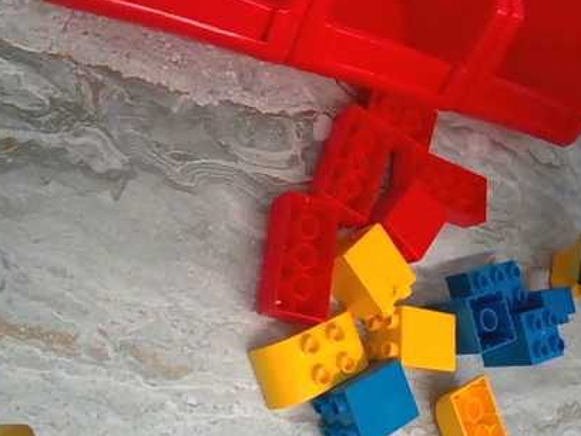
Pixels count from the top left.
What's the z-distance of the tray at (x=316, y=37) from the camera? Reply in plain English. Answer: Roughly 11.7 in from the viewpoint.
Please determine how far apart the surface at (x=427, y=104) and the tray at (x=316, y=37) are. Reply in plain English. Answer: ~3.7 in
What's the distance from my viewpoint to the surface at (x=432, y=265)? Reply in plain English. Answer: Looks like 14.0 in.
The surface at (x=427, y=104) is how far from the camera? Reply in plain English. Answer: Somewhere near 13.8 in.
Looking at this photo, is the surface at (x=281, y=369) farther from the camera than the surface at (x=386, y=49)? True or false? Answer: False.
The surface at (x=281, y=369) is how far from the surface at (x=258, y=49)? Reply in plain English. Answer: They're about 6.4 in apart.
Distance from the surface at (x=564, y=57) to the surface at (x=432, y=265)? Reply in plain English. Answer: roughly 7.8 in
